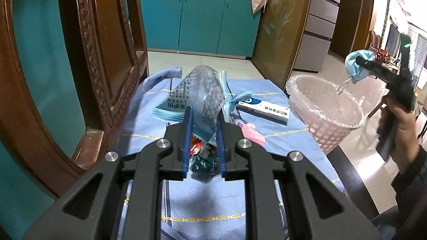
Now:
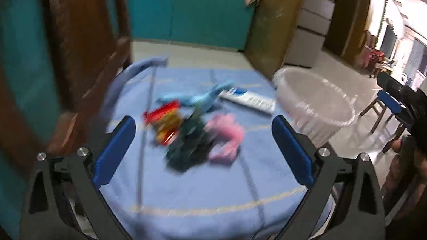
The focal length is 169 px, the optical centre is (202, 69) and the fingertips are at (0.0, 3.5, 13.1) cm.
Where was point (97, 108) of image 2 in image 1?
[121, 120]
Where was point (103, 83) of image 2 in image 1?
[126, 96]
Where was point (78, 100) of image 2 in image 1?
[106, 113]
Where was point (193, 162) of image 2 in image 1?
[217, 171]
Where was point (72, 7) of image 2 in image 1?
[95, 20]
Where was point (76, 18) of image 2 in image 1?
[99, 31]
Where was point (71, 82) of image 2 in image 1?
[99, 96]
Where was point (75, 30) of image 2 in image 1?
[100, 44]
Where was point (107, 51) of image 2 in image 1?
[125, 63]
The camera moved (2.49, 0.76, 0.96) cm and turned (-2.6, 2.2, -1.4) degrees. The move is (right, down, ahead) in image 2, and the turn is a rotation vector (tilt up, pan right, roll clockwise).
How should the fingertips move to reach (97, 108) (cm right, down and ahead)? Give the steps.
In image 1: (121, 120)
Lens distortion: too large to triangulate
Depth ~ 21.0 cm
Right of the camera ~ -15.6 cm
Down from the camera ~ 5.6 cm
Offset = (right, down, depth) - fingertips = (-15.6, 5.6, 21.0) - (0.0, 3.5, 13.1) = (-15.6, 2.1, 7.9) cm
Between the fingers? no
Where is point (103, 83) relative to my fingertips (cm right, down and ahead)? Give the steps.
In image 1: (126, 96)
Lens distortion: too large to triangulate
Depth ~ 24.2 cm
Right of the camera ~ -16.2 cm
Down from the camera ~ 2.2 cm
Offset = (right, down, depth) - fingertips = (-16.2, 2.2, 24.2) - (0.0, 3.5, 13.1) = (-16.2, -1.3, 11.1) cm
Between the fingers? no
